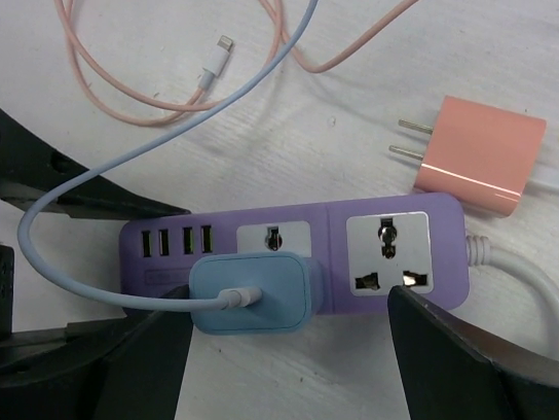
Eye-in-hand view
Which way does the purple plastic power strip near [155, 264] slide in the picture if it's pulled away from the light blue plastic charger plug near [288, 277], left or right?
left

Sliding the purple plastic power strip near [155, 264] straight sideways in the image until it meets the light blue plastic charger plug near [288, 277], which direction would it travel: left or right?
right

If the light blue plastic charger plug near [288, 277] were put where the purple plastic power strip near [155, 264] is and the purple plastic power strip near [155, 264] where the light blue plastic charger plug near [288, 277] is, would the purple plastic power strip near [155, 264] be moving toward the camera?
yes

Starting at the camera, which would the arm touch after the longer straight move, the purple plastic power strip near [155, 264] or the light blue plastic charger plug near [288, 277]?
the purple plastic power strip

